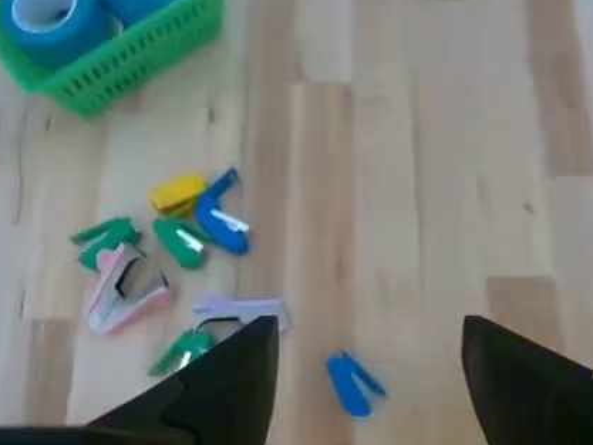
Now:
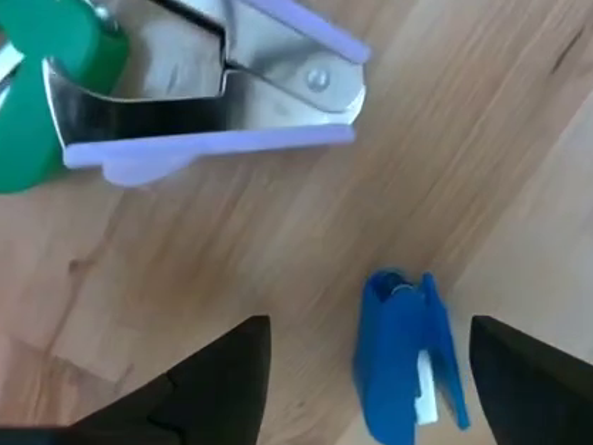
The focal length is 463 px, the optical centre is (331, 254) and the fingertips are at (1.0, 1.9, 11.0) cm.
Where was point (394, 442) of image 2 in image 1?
[364, 412]
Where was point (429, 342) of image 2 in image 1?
[353, 369]
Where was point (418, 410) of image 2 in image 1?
[364, 395]
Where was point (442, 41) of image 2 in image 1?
[299, 284]
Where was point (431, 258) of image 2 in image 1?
[341, 345]
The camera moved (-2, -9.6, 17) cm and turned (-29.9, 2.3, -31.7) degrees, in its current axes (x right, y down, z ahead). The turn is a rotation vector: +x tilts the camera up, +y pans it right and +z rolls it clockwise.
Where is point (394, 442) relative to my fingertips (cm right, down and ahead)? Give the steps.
In image 1: (364, 412)
Lens distortion: small
Corrected for the turn = (364, 412) rotated by (29.9, -2.3, 31.7) degrees = (325, 164)
Shift in y = 164 - 442 = -278 px
Pixels from centre = 164 - 254 = -90 px
Depth = (focal length * move down - pixels from centre * move ahead) / shift = (463 * (-9.6) - (-90) * 17) / (-278) = (-4444.8 - (-1530)) / (-278) = -2914.8 / (-278) = 10.5 cm
Right of the camera = (x - centre x) * depth / focal length = (394 - 331) * 10.5 / 463 = 1.4 cm
Down from the camera = (y - centre y) * depth / focal length = (442 - 254) * 10.5 / 463 = 4.3 cm
Offset = (right, down, depth) - fingertips = (1.4, 4.3, 10.5) - (1.0, 1.9, 11.0) = (0.4, 2.4, -0.5) cm
Between the fingers? no
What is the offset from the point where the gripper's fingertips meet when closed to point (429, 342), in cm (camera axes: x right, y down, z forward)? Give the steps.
In image 1: (353, 369)
Lens distortion: small
Corrected for the turn = (353, 369) rotated by (29.9, -2.3, 31.7) degrees = (338, 123)
Shift in y = 123 - 342 = -219 px
Pixels from centre = 123 - 254 = -131 px
Depth = (focal length * move down - pixels from centre * move ahead) / shift = (463 * (-9.6) - (-131) * 17) / (-219) = (-4444.8 - (-2227)) / (-219) = -2217.8 / (-219) = 10.1 cm
Right of the camera = (x - centre x) * depth / focal length = (429 - 331) * 10.1 / 463 = 2.1 cm
Down from the camera = (y - centre y) * depth / focal length = (342 - 254) * 10.1 / 463 = 1.9 cm
Offset = (right, down, depth) - fingertips = (2.1, 1.9, 10.1) - (1.0, 1.9, 11.0) = (1.1, 0.0, -0.9) cm
Between the fingers? yes
